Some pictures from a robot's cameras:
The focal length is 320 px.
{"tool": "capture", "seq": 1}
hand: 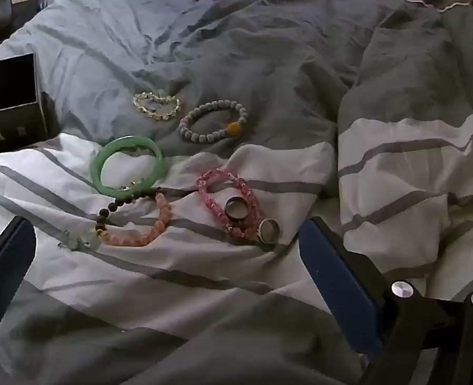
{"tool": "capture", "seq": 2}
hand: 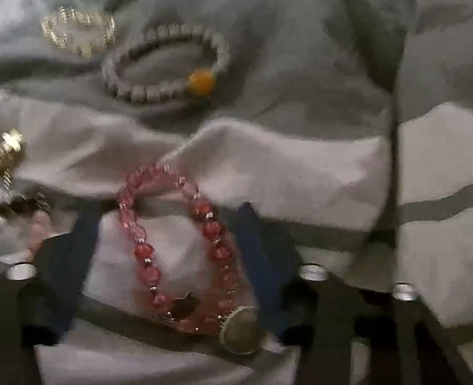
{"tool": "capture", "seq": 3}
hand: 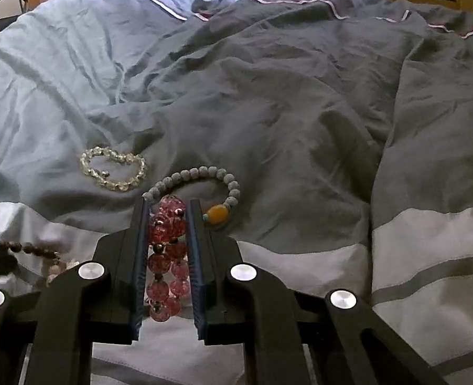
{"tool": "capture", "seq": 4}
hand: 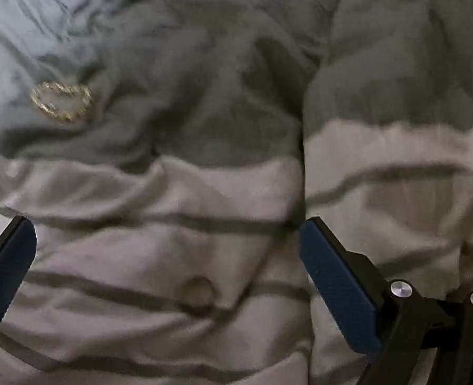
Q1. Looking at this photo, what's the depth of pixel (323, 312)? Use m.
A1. Estimated at 0.161 metres.

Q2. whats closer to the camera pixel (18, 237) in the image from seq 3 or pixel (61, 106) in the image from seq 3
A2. The closer one is pixel (18, 237) in the image from seq 3.

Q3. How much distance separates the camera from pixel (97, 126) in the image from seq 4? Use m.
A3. Roughly 0.233 metres.

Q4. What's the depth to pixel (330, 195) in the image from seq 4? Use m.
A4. It's roughly 0.187 metres from the lens.

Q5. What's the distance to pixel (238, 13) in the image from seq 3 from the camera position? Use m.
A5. Approximately 0.467 metres.

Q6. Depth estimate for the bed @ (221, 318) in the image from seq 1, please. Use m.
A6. Depth: 0.194 metres.

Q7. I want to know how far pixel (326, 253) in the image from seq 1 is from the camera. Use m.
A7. About 0.101 metres.

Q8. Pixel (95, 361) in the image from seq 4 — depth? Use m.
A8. It's roughly 0.146 metres from the lens.

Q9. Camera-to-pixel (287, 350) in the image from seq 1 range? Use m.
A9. It's about 0.172 metres away.

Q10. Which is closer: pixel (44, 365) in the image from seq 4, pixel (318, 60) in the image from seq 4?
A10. Pixel (44, 365) in the image from seq 4 is the nearer one.

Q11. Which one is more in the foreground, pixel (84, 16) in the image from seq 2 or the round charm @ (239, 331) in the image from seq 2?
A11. Going with the round charm @ (239, 331) in the image from seq 2.

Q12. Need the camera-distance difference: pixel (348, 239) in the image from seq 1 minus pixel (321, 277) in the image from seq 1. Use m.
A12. Pixel (348, 239) in the image from seq 1 sits 0.125 metres further back.

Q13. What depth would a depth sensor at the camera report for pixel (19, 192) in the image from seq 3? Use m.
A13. I'd estimate 0.210 metres.

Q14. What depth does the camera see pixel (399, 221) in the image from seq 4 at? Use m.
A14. Maybe 0.157 metres.

